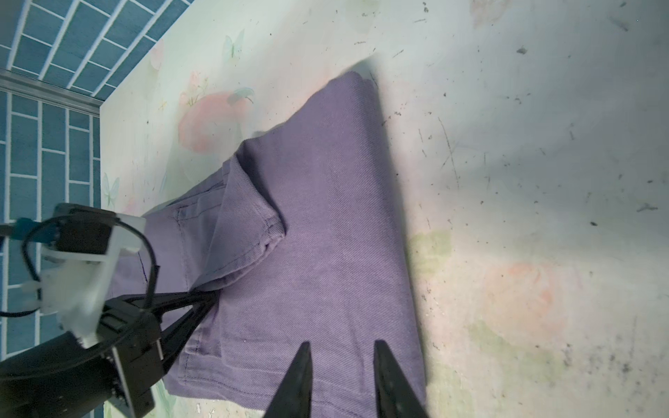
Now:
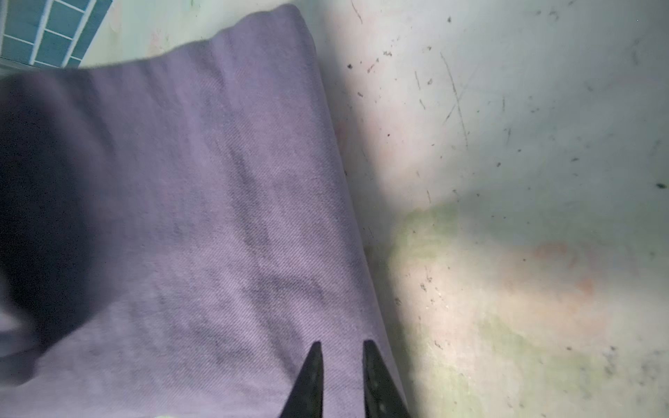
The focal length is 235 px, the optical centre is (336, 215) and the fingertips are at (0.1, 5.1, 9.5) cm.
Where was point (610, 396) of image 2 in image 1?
[569, 383]
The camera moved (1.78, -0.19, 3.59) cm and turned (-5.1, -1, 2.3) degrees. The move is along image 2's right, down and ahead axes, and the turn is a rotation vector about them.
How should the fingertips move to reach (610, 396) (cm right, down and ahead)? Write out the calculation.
In image 1: (569, 383)
Lens distortion: small
With the camera's turn undone = (569, 383) rotated by (5.1, 1, -2.3) degrees = (570, 347)
Shift in y = 347 − 396 = -49 px
Pixels from centre = 347 − 215 = 132 px
Depth = (focal length × move down − pixels from centre × move ahead) / shift = (235 × (-0.19) − 132 × 3.59) / (-49) = (-44.65 − 473.88) / (-49) = -518.53 / (-49) = 10.6 cm
Right of the camera ≈ 12.4 cm
Down from the camera ≈ 7.7 cm
Offset = (right, down, depth) − fingertips = (12.4, 7.7, 10.6) − (0.1, 5.1, 9.5) = (12.3, 2.6, 1.1) cm
Between the fingers? no
